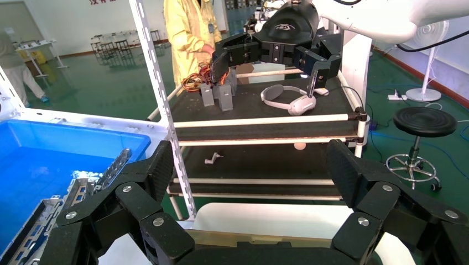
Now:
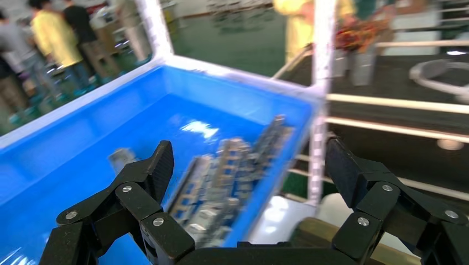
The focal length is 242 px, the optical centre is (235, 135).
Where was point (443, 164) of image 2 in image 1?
[298, 161]
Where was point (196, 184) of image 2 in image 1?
[42, 224]
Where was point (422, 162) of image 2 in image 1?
[284, 163]
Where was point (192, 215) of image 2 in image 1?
[35, 251]
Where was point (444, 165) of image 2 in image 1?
[299, 162]
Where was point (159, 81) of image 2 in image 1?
[5, 136]
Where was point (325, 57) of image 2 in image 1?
[160, 99]
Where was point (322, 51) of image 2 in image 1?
[157, 94]
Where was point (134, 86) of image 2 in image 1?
out of view
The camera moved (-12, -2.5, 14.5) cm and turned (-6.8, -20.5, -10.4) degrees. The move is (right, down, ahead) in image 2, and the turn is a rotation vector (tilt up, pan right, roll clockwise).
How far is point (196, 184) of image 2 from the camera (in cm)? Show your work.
In image 1: (42, 224)
Lens distortion: small
Corrected for the turn = (42, 224) rotated by (6.8, 20.5, 10.4) degrees = (151, 158)
Disparity in x = 151 - 196 = -45 px
Pixels from centre = 151 - 235 = -84 px
Depth = (focal length * move right - pixels from centre * move ahead) / disparity = (242 * (-12) - (-84) * 14.5) / (-45) = (-2904 - (-1218)) / (-45) = -1686 / (-45) = 37.5 cm
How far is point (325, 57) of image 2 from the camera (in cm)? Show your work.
In image 1: (160, 99)
Lens distortion: small
Corrected for the turn = (160, 99) rotated by (6.8, 20.5, 10.4) degrees = (258, 66)
Disparity in x = 258 - 325 = -67 px
Pixels from centre = 258 - 235 = 23 px
Depth = (focal length * move right - pixels from centre * move ahead) / disparity = (242 * (-12) - 23 * 14.5) / (-67) = (-2904 - 333.5) / (-67) = -3237.5 / (-67) = 48.3 cm
